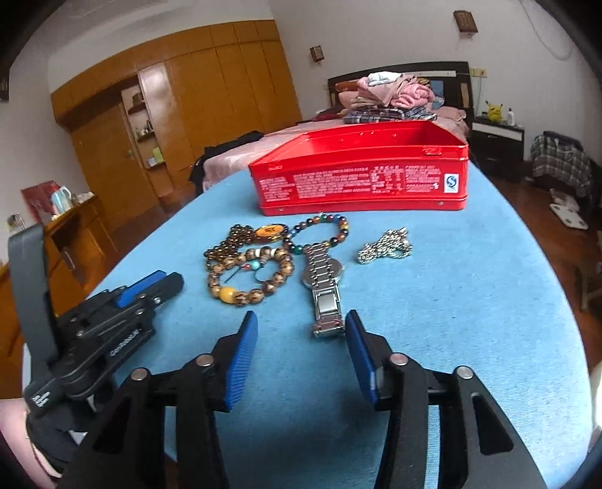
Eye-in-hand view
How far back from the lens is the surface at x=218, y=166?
about 1354 mm

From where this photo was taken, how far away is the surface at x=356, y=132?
about 377 mm

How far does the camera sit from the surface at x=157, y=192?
about 2825 mm

